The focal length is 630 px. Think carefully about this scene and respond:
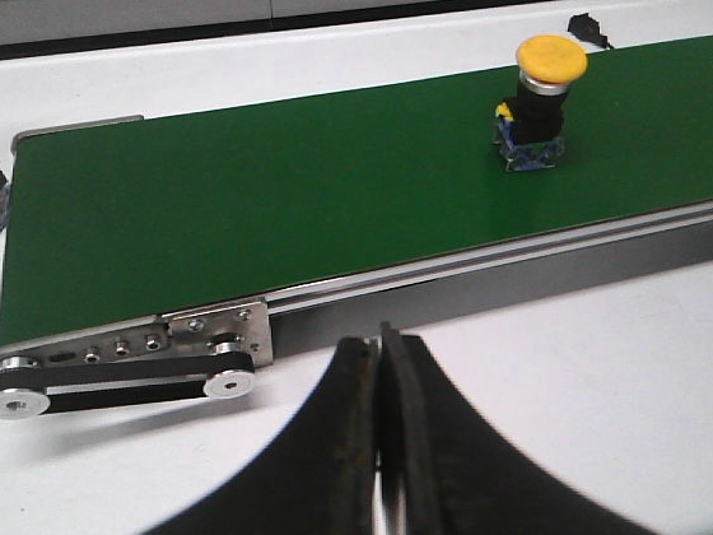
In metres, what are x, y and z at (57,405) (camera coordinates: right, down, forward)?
(-0.145, 0.067, 0.316)

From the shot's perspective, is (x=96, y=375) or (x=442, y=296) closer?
(x=96, y=375)

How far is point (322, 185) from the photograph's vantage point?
0.38m

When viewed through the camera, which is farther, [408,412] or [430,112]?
[430,112]

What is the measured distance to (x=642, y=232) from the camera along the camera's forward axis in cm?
37.7

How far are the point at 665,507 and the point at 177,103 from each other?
1.471 feet

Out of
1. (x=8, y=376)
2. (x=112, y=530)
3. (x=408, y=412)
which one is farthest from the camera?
(x=112, y=530)

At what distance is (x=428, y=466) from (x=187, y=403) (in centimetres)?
32.1

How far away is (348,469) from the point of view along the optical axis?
0.232 feet

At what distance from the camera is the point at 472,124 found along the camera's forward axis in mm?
411

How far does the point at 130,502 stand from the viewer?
337 millimetres

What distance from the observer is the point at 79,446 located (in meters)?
0.35

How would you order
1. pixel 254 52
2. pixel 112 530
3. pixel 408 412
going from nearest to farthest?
pixel 408 412
pixel 112 530
pixel 254 52

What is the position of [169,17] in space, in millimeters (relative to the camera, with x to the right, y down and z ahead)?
(-166, -223, 559)

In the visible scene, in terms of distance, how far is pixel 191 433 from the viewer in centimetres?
35.9

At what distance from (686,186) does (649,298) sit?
81 mm

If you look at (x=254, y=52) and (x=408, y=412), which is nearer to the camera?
(x=408, y=412)

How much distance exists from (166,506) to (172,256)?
12.9 centimetres

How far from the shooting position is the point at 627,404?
37.3 cm

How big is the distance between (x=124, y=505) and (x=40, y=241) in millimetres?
146

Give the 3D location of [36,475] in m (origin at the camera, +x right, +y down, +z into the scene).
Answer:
(-0.167, 0.109, 0.344)

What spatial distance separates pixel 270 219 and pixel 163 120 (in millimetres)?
112

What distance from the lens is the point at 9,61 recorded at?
547 mm
